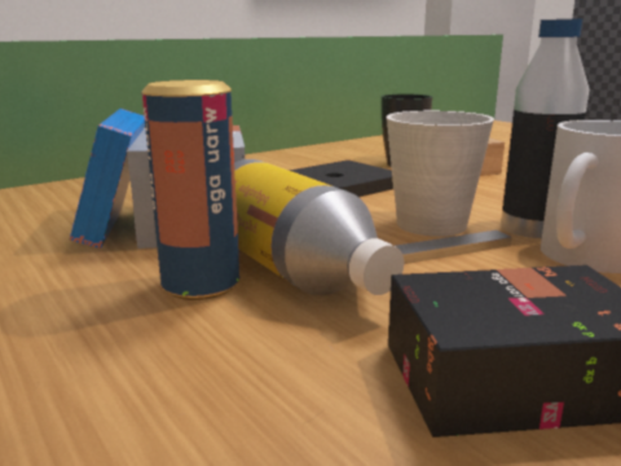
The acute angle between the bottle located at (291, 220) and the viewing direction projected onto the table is 34°.
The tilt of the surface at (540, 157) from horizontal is 90°.
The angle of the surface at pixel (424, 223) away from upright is 8°.
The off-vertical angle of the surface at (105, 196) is 0°.
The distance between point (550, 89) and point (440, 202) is 12 centimeters.
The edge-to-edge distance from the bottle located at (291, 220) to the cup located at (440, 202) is 9 centimeters.
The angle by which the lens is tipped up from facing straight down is 71°.
